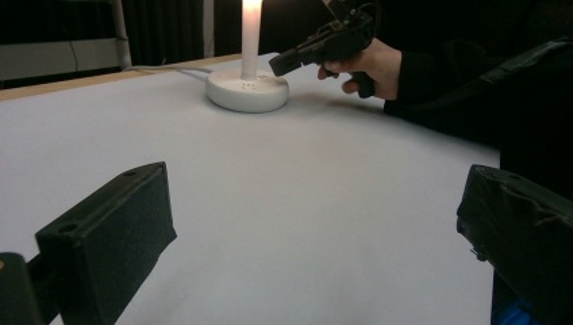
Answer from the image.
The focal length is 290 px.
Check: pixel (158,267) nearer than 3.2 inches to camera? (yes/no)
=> No.
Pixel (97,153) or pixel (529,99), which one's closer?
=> Pixel (97,153).
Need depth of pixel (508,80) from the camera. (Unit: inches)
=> 14.2 inches.
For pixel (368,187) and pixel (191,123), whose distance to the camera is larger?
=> Pixel (191,123).
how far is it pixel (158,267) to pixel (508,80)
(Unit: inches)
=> 17.0 inches.
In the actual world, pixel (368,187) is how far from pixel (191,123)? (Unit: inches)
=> 8.3 inches.
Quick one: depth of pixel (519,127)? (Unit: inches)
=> 14.6 inches.
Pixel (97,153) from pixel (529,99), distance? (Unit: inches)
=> 19.0 inches.
